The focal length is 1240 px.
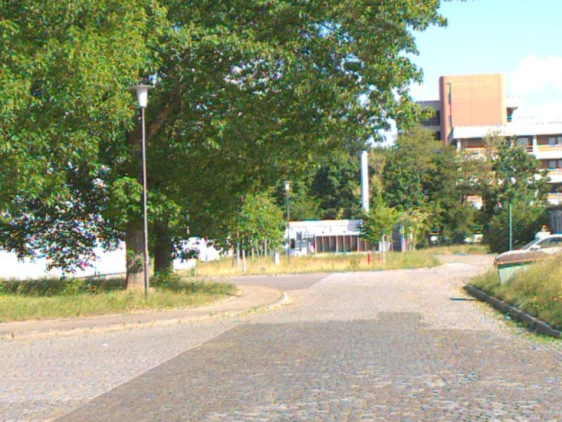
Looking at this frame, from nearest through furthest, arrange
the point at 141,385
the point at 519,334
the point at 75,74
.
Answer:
1. the point at 141,385
2. the point at 519,334
3. the point at 75,74

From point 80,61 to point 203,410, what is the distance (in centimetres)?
1365

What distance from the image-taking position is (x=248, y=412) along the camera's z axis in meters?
11.4

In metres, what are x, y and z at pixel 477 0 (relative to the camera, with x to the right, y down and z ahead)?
(5.26, -5.38, 33.50)

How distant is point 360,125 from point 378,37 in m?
3.50

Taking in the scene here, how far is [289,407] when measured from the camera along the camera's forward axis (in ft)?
38.6

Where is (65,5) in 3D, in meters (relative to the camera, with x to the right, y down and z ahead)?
(-3.92, -3.55, 22.50)

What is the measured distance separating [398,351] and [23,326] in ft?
36.5

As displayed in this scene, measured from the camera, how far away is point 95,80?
80.7ft

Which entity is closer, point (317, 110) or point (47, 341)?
point (47, 341)

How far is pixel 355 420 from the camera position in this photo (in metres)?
10.6

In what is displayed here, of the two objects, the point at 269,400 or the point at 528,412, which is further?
the point at 269,400

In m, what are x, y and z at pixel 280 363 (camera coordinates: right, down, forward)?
(-0.01, 1.88, 16.04)

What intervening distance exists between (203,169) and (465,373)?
25.2 meters

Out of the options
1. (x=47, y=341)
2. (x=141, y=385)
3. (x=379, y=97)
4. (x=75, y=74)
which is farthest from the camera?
(x=379, y=97)

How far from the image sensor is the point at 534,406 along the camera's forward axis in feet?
37.4

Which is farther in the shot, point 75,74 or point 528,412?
point 75,74

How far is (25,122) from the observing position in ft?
80.5

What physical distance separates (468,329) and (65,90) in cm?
874

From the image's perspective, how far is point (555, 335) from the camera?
2085 centimetres

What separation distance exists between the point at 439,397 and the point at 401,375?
2.05 m

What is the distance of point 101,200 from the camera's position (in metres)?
38.7

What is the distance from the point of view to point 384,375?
14.3 m
